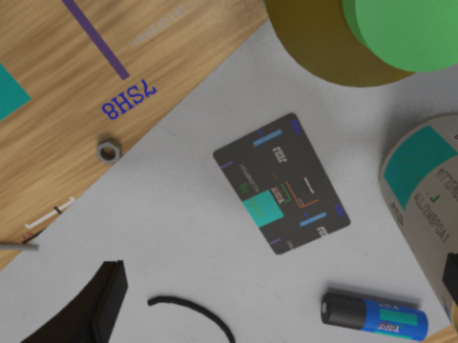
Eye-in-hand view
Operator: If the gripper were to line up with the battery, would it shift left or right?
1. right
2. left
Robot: 1. right
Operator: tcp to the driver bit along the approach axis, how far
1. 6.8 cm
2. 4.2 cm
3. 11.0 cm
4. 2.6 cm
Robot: 3. 11.0 cm
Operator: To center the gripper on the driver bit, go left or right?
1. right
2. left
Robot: 2. left
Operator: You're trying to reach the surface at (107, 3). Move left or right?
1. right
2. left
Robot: 2. left
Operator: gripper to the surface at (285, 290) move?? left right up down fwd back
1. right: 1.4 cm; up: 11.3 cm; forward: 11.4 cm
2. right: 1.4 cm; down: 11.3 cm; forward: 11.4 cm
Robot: 2. right: 1.4 cm; down: 11.3 cm; forward: 11.4 cm
